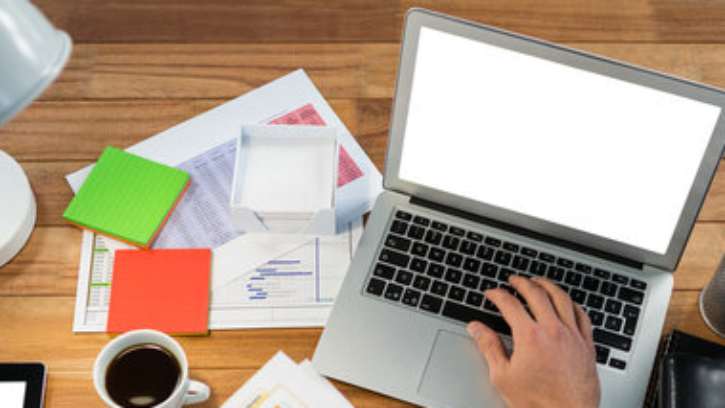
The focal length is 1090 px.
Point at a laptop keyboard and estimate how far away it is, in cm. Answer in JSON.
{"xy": [488, 265], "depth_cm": 102.3}
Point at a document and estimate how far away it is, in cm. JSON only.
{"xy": [213, 204], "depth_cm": 108.0}
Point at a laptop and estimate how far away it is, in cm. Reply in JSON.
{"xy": [521, 213], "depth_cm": 101.2}
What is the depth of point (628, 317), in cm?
100.6
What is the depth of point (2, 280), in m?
1.038
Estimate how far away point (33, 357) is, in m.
1.009
